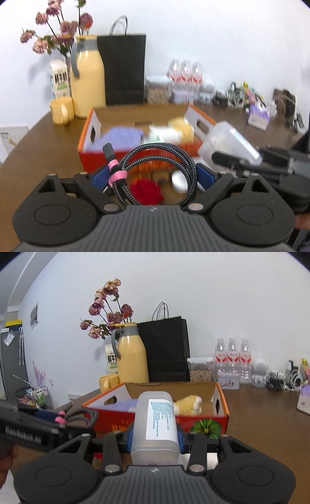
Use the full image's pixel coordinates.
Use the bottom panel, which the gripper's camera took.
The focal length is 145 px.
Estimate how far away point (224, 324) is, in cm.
60.0
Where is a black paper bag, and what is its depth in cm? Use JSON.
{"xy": [166, 349], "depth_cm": 65.9}
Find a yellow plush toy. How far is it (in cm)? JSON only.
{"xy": [190, 405], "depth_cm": 31.5}
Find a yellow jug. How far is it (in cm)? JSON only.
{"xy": [132, 360], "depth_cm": 60.0}
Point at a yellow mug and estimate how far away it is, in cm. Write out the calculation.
Location: (108, 384)
Edge pixels: (99, 386), (119, 377)
Size in the image = √((119 - 99)² + (386 - 377)²) = 22 px
Real size ≈ 9.8 cm
Depth = focal length × real size / size in the image = 145 × 9.8 / 22 = 64.6 cm
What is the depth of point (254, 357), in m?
0.585
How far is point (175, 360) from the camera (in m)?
0.655
